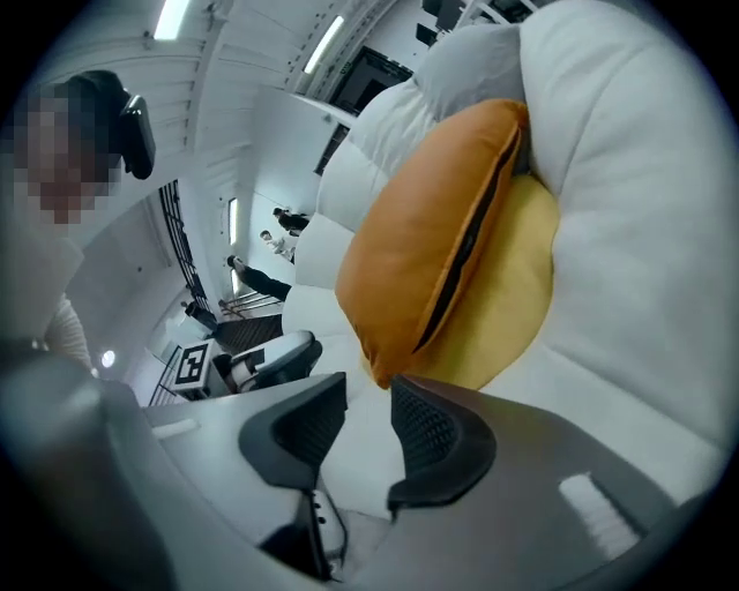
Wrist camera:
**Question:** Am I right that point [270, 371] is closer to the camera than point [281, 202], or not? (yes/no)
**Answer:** Yes

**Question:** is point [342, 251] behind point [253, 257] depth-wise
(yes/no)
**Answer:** No

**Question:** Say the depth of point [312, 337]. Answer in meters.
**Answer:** Maybe 0.20 meters.

